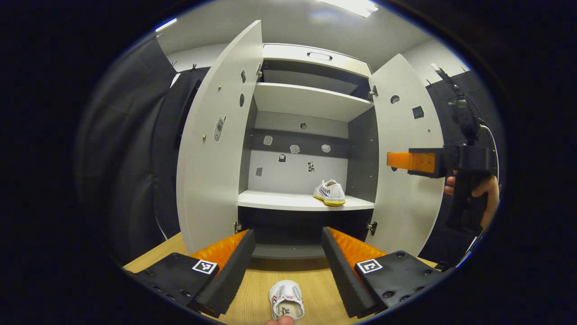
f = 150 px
**Question:** Report the depth value at the spot at pixel x=299, y=229. Report lengths in centimeters. A rough figure will do.
**Answer:** 57 cm

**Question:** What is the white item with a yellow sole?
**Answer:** a shoe

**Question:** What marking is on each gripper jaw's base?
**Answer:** a black and white square marker

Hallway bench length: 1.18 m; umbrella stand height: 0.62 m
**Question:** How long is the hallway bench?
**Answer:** 1.18 m

**Question:** How do the shoe cabinet at pixel x=311, y=99 and the spot at pixel x=252, y=82 compare, which is closer to the camera?
**Answer:** The spot at pixel x=252, y=82

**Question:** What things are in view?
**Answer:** cabinet, two shoes, gripper jaws, a hand, ceiling lights

**Question:** How much distance separates the camera from the spot at pixel x=286, y=121? Report lengths in centimeters. A rough figure will do.
**Answer:** 65 cm

**Question:** the spot at pixel x=335, y=257 further than 4.5 cm from cam
**Answer:** Yes

